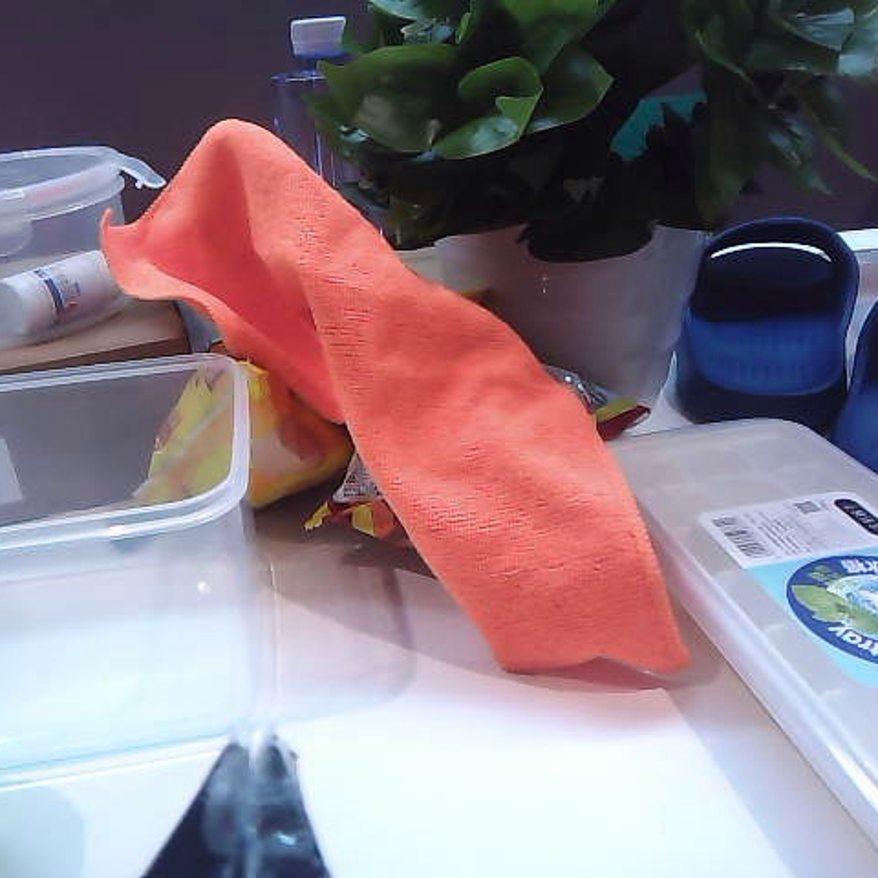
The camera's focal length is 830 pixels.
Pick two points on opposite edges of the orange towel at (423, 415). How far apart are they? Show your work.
Physical size ≈ 30.9 cm
Edges: (179, 173), (677, 666)
Size in the image = √((677 − 179)² + (666 − 173)²) = 701 px
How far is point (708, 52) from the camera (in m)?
0.330
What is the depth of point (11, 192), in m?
0.427
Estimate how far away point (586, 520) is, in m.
0.303
